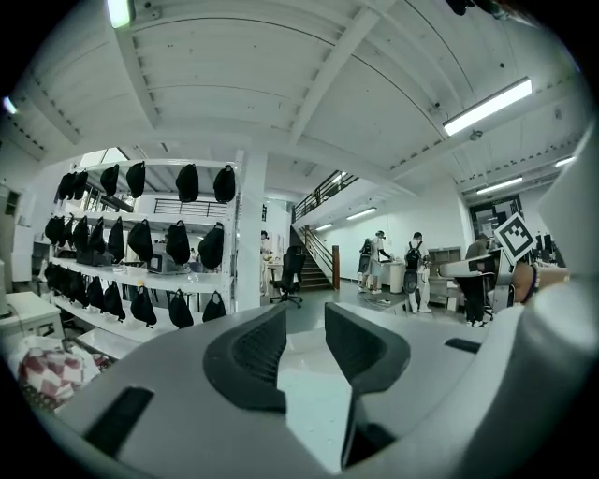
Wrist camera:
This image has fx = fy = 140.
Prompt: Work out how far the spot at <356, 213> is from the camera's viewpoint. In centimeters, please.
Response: about 420.9 cm

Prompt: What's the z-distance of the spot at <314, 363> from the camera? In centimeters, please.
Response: about 124.9 cm

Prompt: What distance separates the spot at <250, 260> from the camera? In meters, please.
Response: about 1.317 m

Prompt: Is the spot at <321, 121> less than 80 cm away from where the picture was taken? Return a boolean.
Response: false

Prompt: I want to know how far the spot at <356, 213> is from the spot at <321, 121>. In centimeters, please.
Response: about 317.4 cm

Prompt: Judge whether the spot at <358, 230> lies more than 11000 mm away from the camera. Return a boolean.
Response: false

